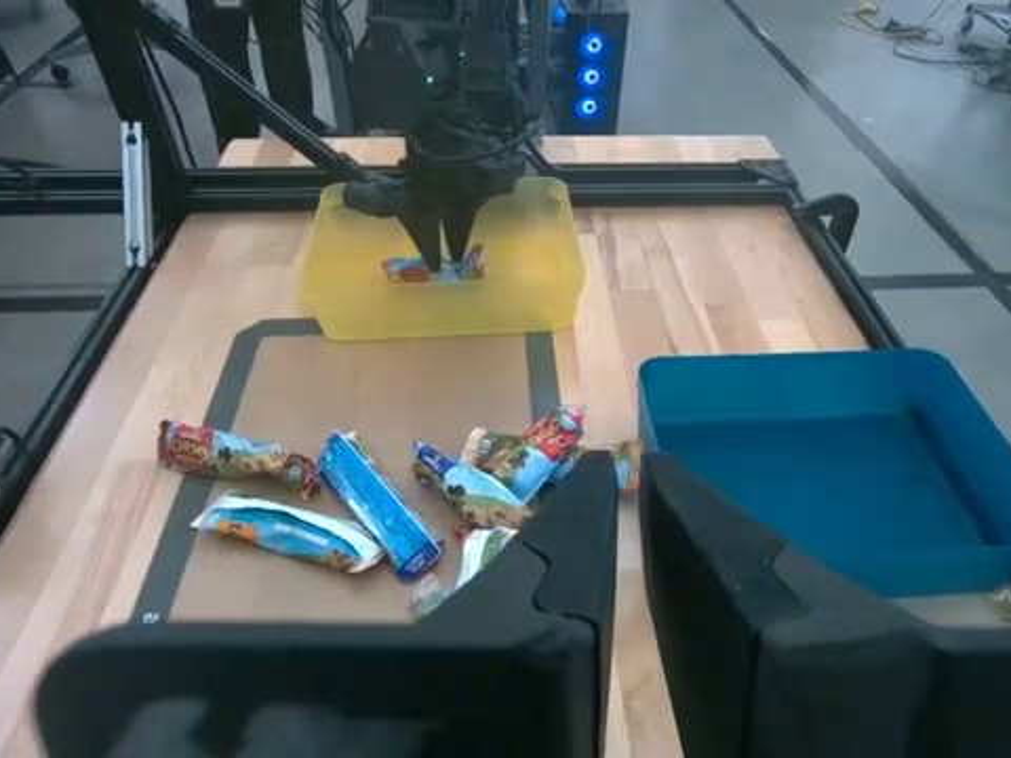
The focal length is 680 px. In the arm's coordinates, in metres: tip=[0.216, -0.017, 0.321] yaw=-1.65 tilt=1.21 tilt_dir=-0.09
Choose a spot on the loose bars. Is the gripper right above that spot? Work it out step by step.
Loose bars: pixel (388, 495)
Spot straight below the gripper: below the picture
Error right in the picture ≈ -0.119 m
Error up in the picture ≈ 0.235 m
Picture right, in the arm's axes = (cos(yaw), sin(yaw)) = (cos(-1.65), sin(-1.65)) = (-0.079, -0.997)
Picture up, in the arm's axes = (-sin(yaw), cos(yaw)) = (0.997, -0.079)
Move = error right × picture right + error up × picture up = -0.119 × (-0.079, -0.997) + 0.235 × (0.997, -0.079) = (0.244, 0.100) m
Goal = tip + move = (0.216, -0.017) + (0.244, 0.100) = (0.460, 0.083) m
Distance to move = √(0.244² + 0.100²) = 0.264 m
Lined up (within 0.02 m)? 0.264 ≥ 0.02, so no
